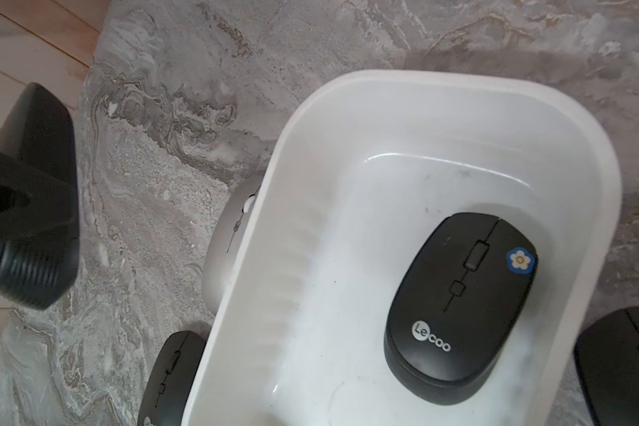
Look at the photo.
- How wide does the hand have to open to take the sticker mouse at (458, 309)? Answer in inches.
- 2.2 in
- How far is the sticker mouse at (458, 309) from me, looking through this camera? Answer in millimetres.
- 171 mm
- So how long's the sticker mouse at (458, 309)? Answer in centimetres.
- 9.7 cm
